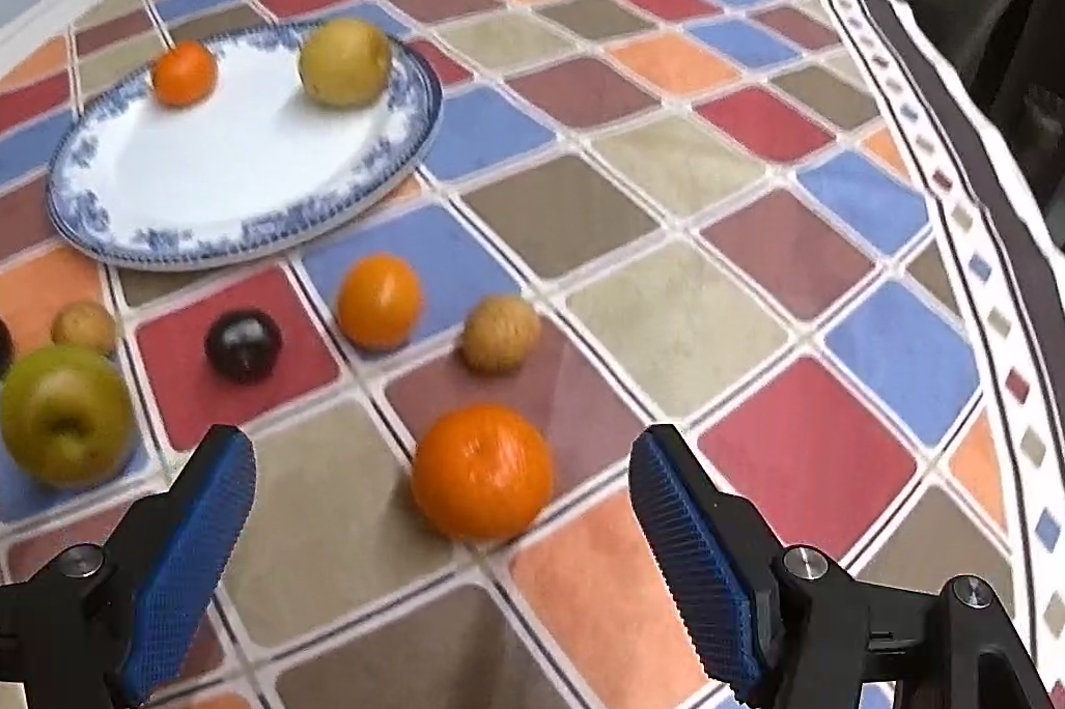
1. If the green apple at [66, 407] tows the orange at [481, 478] behind it, which way is the pair heading in the image, left or right?
left
2. After rotating this photo by 180 degrees, is the green apple to the right or left of the orange at [481, 478]?
right
3. After a horizontal flip (left swapped with right), which half of the image would the blue-rimmed plate at [256, 169] be in, left or right?
right
